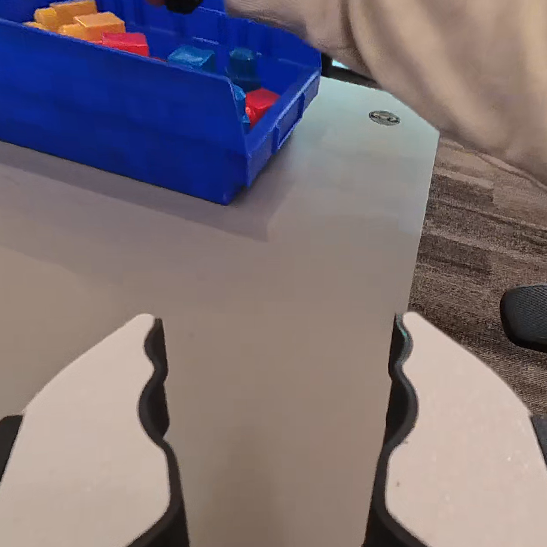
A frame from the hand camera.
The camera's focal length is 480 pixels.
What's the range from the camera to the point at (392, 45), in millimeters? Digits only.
346

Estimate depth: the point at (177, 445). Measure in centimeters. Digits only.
23.8

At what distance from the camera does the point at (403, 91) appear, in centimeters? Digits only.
36.1

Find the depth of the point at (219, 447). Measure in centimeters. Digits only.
23.9

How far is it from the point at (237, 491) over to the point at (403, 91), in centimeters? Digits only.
29.1

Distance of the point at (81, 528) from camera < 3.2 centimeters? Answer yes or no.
No

